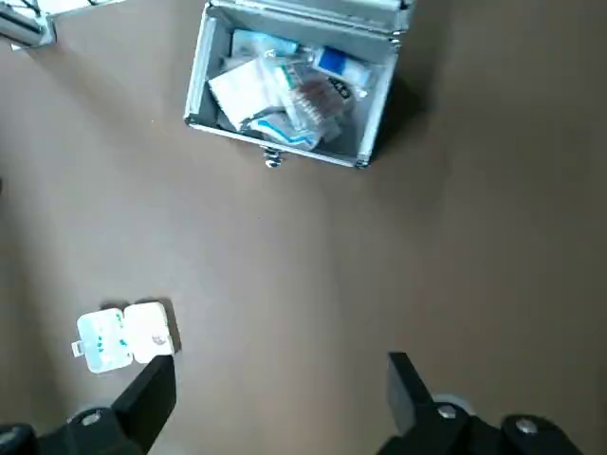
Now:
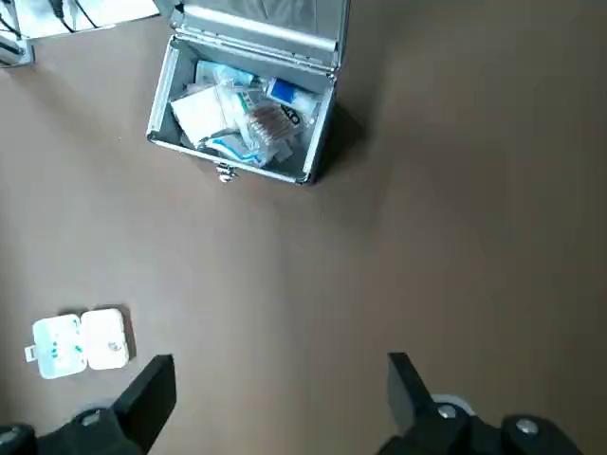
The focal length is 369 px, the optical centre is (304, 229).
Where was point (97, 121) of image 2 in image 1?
[126, 104]
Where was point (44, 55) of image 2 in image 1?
[65, 32]
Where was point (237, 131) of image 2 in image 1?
[282, 109]
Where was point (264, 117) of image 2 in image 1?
[311, 92]
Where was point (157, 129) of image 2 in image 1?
[196, 111]
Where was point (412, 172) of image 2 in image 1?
[478, 149]
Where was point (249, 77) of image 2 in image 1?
[293, 46]
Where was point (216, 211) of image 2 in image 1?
[259, 198]
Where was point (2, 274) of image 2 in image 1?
[42, 268]
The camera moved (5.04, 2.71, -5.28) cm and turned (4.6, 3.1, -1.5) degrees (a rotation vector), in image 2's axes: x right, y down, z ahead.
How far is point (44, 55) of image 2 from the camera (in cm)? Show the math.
Match in image 1: (65, 32)
Lens distortion: small
Without the rotation = (65, 32) rotated by (-4.6, -3.1, 1.5) degrees = (51, 56)
Shift in x = 51 - 44 = 7 px, too small to triangulate
Depth ≈ 66.5 cm
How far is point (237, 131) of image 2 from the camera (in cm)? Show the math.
Match in image 1: (282, 109)
Lens distortion: small
Without the rotation = (282, 109) rotated by (-4.6, -3.1, 1.5) degrees = (265, 140)
Shift in x = 265 - 237 = 28 px
Pixels from centre = 265 - 304 = -39 px
Depth = (focal length * move right - pixels from centre * move ahead) / shift = (369 * 5.04 - (-39) * (-5.28)) / 28 = (1859.76 - 205.92) / 28 = 1653.84 / 28 = 59.1 cm
